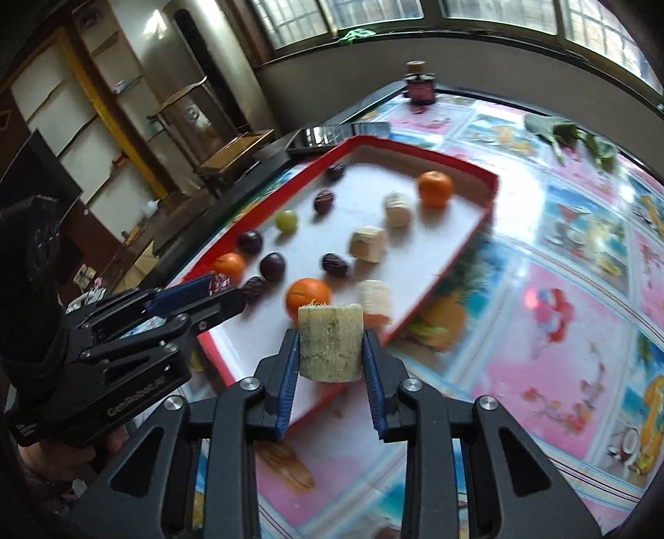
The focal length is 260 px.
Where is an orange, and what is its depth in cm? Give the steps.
Location: (307, 290)
Edge pixels: (285, 305), (326, 285)
Size in pixels = √((326 − 285)² + (305 − 285)²) = 46 px
Physical size ≈ 3.4 cm
Distance = focal length × physical size ÷ size in pixels = 260 × 3.4 ÷ 46 = 19.2 cm
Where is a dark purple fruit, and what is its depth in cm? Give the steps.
Location: (273, 266)
Edge pixels: (263, 277), (283, 257)
Size in pixels = √((283 − 263)² + (277 − 257)²) = 28 px
Physical size ≈ 2.5 cm
Distance = focal length × physical size ÷ size in pixels = 260 × 2.5 ÷ 28 = 23.2 cm
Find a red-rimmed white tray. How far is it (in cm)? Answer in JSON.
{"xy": [423, 251], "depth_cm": 20.9}
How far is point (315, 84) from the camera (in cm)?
130.6
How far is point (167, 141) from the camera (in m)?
1.407
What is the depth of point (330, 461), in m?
0.139
